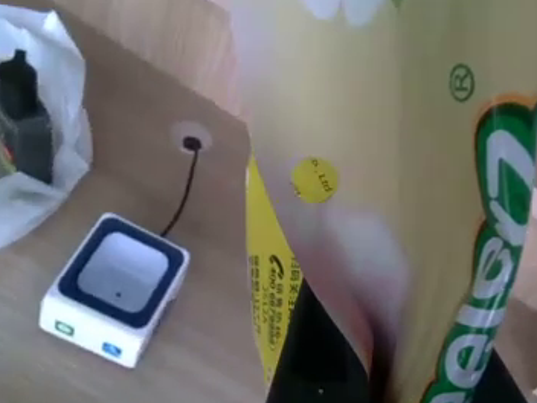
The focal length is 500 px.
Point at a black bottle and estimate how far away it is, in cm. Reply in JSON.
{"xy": [22, 119], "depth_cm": 44.2}
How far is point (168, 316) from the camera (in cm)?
51.5
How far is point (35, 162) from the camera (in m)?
0.479
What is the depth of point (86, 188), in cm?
54.0
